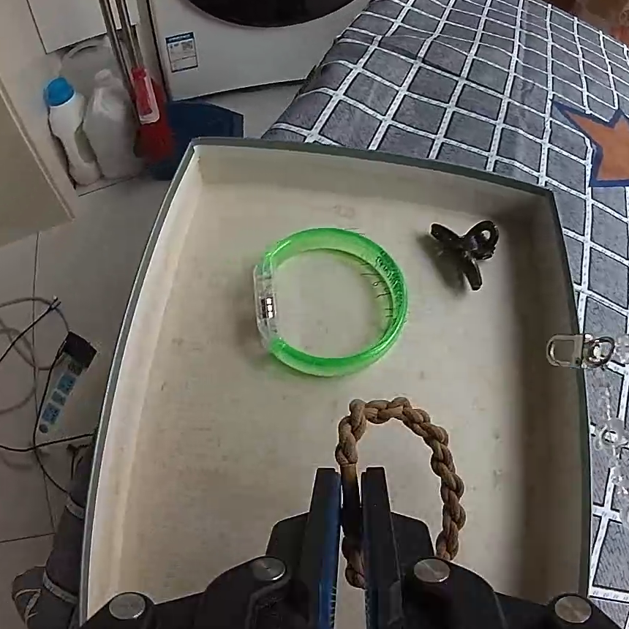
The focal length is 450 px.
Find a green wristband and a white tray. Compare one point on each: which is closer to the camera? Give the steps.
Green wristband: at (312, 240), depth: about 23.1 cm
White tray: at (215, 438), depth: about 19.9 cm
Depths: 19.9 < 23.1
Closer: white tray
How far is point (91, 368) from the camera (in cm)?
73.7
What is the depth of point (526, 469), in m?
0.209
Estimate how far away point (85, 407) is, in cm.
71.8
